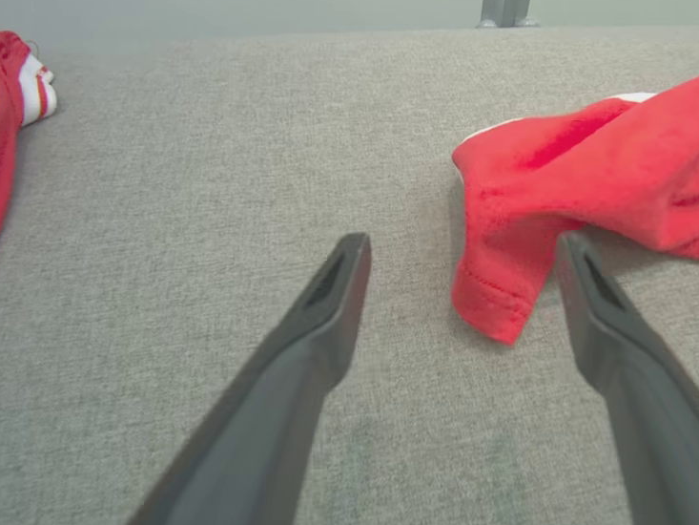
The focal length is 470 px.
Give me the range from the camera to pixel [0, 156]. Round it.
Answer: approx. 10 inches
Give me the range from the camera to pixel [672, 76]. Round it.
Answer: approx. 11 inches
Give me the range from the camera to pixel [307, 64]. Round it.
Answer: approx. 13 inches
